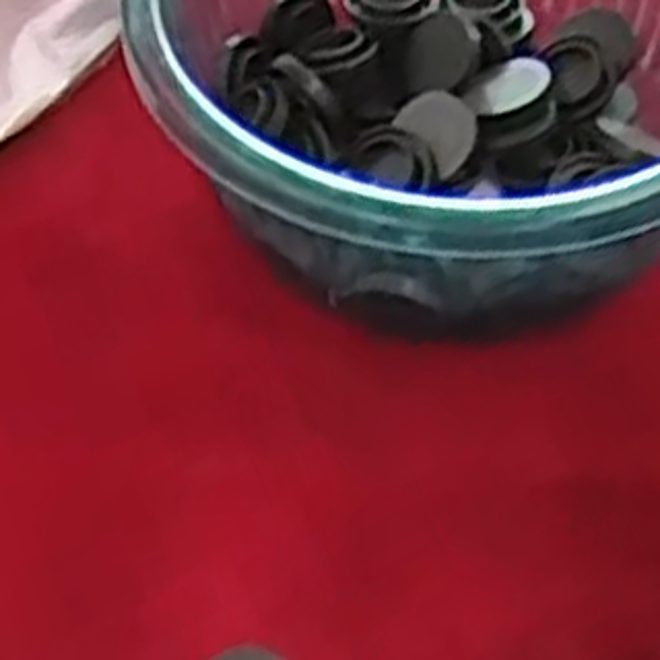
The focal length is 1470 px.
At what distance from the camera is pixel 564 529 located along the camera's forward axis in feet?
1.491

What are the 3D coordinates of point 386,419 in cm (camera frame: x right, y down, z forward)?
(1.8, 2.9, 47.5)

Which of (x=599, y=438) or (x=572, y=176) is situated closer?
(x=599, y=438)

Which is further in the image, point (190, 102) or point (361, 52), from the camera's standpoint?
point (361, 52)

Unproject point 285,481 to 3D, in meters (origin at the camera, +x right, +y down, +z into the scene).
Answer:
(-0.014, 0.048, 0.462)

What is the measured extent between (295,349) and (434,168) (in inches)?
3.50

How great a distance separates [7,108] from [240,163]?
0.486 ft

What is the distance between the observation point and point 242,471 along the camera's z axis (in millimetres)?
463

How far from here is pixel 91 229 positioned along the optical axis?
1.681ft

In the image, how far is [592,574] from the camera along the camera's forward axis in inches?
17.56

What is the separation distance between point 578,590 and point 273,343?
0.129 metres

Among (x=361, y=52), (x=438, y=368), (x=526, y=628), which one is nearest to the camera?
(x=526, y=628)

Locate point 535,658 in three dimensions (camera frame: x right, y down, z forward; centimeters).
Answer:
(6.2, 9.9, 43.4)

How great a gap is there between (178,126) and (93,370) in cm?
8.6

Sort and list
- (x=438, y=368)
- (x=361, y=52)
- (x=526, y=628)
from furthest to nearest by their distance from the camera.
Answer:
(x=361, y=52)
(x=438, y=368)
(x=526, y=628)

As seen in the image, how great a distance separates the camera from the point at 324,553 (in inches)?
17.67

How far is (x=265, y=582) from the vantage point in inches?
17.33

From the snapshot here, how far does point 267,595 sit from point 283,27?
0.735 ft

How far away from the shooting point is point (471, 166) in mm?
544

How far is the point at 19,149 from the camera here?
53.7 cm

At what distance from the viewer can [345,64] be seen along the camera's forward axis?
0.550 m

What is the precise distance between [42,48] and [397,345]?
0.173m

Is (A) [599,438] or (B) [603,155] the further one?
(B) [603,155]
